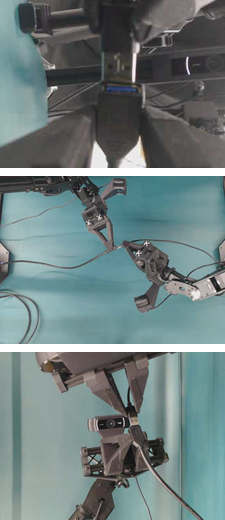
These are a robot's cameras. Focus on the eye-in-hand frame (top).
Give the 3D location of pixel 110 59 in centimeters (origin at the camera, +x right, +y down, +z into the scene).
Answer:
(-0.1, -0.9, 16.2)

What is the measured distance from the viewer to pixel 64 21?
1.830 feet

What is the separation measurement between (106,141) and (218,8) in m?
0.397

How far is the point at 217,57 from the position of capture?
0.476 meters

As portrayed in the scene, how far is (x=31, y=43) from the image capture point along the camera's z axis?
0.538 m

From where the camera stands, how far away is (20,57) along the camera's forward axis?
0.505m

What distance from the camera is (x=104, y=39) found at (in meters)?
0.162

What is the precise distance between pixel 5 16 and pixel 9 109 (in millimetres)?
104

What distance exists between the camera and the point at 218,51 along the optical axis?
476mm

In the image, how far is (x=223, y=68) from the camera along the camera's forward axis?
1.564 ft

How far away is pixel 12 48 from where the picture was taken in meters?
0.488

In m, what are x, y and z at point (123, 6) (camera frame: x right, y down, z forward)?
(0.004, -0.026, 0.142)

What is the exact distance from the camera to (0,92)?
0.452 m

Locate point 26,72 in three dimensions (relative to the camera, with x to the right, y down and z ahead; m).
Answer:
(-0.105, -0.015, 0.517)
